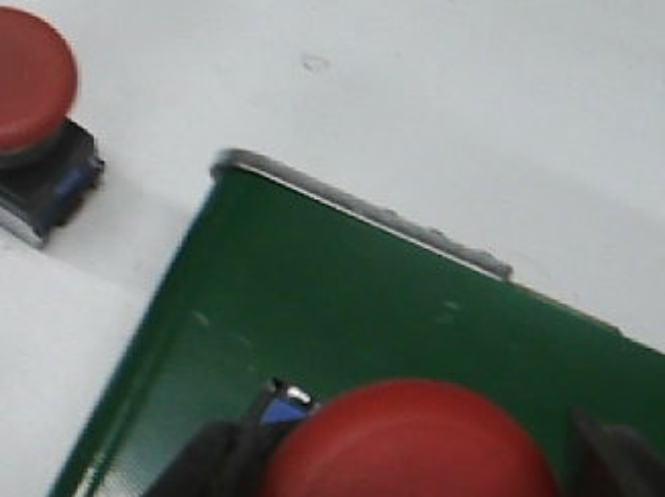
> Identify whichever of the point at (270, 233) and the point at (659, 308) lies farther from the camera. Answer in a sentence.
Comparing how far the point at (270, 233) and the point at (659, 308) are from the camera, the farther is the point at (659, 308).
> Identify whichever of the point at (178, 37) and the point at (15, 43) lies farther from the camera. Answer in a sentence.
Comparing how far the point at (178, 37) and the point at (15, 43) are from the camera, the farther is the point at (178, 37).
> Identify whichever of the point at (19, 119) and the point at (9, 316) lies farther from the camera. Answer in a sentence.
Comparing how far the point at (19, 119) and the point at (9, 316) are from the camera, the farther is the point at (9, 316).
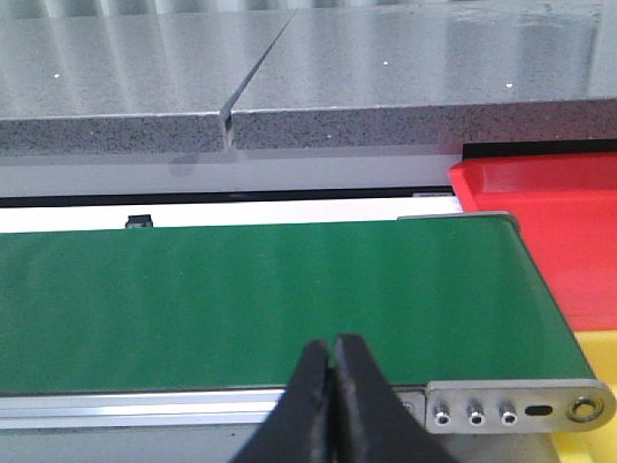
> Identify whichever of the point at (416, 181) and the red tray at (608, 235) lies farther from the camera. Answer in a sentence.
Comparing how far the point at (416, 181) and the red tray at (608, 235) are from the camera, the farther is the point at (416, 181).
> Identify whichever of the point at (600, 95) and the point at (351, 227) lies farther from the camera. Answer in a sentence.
Comparing how far the point at (600, 95) and the point at (351, 227) are from the camera, the farther is the point at (600, 95).
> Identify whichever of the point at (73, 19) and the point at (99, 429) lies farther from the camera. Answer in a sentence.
Comparing how far the point at (73, 19) and the point at (99, 429) are from the camera, the farther is the point at (73, 19).
